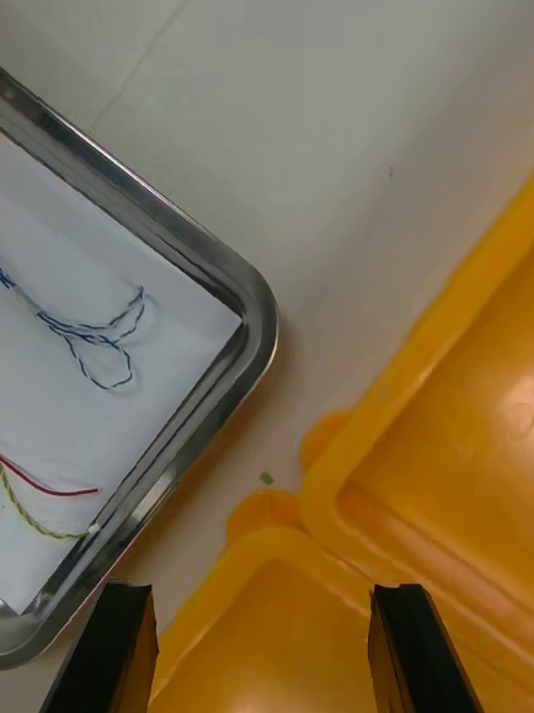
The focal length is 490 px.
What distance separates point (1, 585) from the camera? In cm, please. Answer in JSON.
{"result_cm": 27.4}
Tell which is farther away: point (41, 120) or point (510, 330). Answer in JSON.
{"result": "point (510, 330)"}
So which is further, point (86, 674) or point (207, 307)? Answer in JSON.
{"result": "point (207, 307)"}
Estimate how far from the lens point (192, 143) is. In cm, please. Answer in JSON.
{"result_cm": 25.8}
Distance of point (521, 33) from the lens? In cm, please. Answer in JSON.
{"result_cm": 25.6}
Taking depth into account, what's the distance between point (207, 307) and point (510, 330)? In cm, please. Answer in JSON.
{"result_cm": 16.7}
